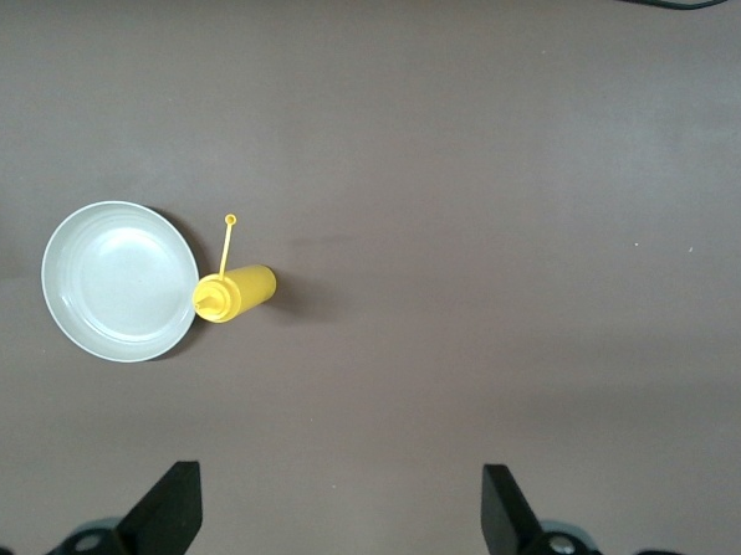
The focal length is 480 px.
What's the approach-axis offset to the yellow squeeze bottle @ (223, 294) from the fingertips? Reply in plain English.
The gripper's remaining advance to be level with the yellow squeeze bottle @ (223, 294) is 0.301 m.

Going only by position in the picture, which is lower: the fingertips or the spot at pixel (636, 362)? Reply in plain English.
The fingertips are lower in the picture.

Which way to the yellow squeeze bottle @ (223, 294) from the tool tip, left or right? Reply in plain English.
To reach the yellow squeeze bottle @ (223, 294), the hand has to go left.

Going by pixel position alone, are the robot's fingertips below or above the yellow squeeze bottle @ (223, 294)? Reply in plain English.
The robot's fingertips appear below the yellow squeeze bottle @ (223, 294) in the camera image.

